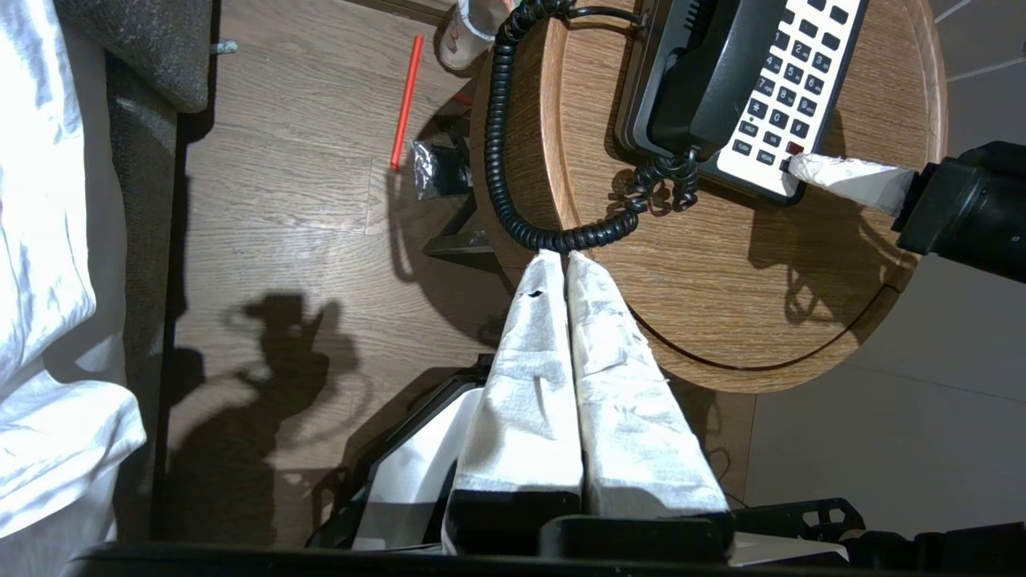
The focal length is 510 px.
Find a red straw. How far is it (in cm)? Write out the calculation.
Location: (407, 100)
Edge pixels: (393, 170), (419, 34)
Size in pixels = √((419 − 393)² + (170 − 34)²) = 138 px
True size ≈ 24.4 cm
Depth = focal length × true size / size in pixels = 510 × 24.4 / 138 = 90.2 cm
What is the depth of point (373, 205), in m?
0.867
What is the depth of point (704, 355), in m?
0.391
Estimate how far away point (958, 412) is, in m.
0.817
